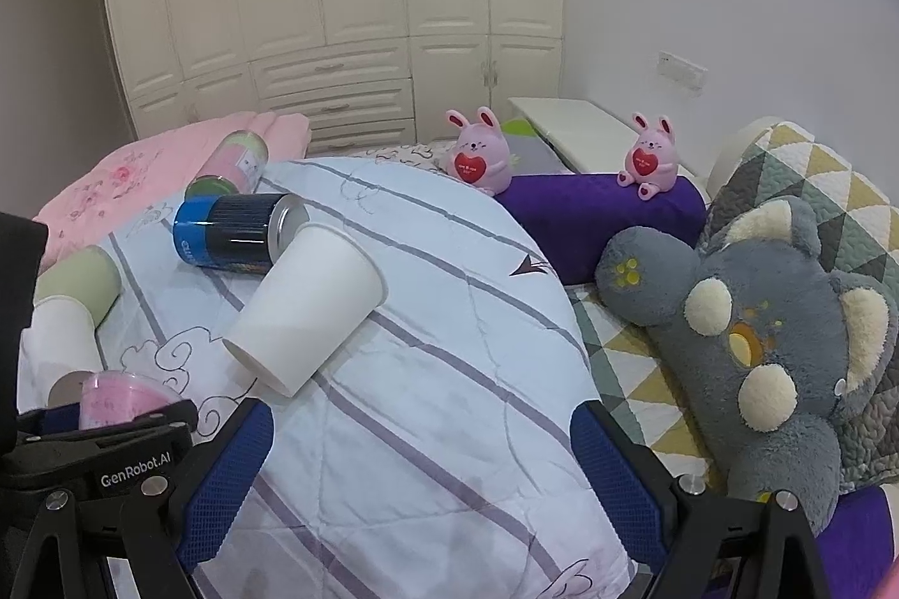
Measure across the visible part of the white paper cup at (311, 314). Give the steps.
Real span ≈ 5.8 cm
Opposite edges: (268, 273), (341, 343)
Span in the image = √((341 − 268)² + (343 − 273)²) = 101 px
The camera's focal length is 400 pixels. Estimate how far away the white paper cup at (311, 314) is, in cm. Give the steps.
Depth = focal length × real span ÷ span in the image = 400 × 5.8 ÷ 101 = 23.0 cm
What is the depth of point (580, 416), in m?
0.10
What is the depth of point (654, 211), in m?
0.63
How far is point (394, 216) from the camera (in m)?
0.35
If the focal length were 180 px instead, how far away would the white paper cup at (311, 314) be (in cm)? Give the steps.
Depth = focal length × real span ÷ span in the image = 180 × 5.8 ÷ 101 = 10.3 cm
